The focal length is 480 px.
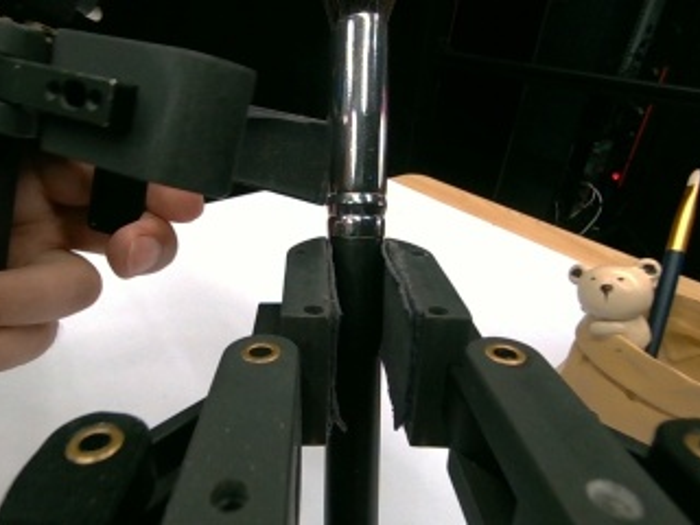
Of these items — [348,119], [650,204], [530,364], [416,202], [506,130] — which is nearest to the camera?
[530,364]

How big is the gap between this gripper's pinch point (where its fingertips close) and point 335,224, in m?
0.027

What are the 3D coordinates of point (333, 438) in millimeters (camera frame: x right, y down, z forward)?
(-3, 34, 91)

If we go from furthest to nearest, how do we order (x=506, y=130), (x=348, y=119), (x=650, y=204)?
(x=650, y=204), (x=506, y=130), (x=348, y=119)

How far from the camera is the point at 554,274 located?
1.364 feet

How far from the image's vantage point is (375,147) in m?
0.088

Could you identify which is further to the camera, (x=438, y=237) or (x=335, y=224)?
(x=438, y=237)

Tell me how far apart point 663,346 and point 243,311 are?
0.250 meters

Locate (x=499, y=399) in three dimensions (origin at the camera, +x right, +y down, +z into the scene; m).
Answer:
(0.018, 0.017, 0.060)

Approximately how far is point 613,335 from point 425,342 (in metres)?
0.172

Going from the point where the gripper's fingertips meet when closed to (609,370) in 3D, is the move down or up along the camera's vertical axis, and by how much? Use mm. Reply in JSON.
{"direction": "down", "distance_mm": 40}

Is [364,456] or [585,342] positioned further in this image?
[585,342]

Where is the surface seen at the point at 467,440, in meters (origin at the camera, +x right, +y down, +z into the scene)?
(0.017, 0.025, 0.069)

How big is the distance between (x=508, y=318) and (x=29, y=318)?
304 millimetres

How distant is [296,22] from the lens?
3.347ft

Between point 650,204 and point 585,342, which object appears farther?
point 650,204

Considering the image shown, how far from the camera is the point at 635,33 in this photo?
1.704m

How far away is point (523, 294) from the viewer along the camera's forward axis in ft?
1.260

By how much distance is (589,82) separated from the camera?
108.7 centimetres

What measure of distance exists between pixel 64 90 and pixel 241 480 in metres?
0.076

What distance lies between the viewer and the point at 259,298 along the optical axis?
0.353 m

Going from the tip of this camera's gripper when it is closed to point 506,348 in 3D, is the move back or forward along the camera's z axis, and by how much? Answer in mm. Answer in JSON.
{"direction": "back", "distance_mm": 42}

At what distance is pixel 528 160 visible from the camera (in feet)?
4.751

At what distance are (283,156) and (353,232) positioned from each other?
61mm

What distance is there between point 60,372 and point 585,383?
0.931ft

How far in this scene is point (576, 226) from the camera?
73.03 inches

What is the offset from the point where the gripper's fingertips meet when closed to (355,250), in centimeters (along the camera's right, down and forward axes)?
(0.1, -0.9, -2.4)
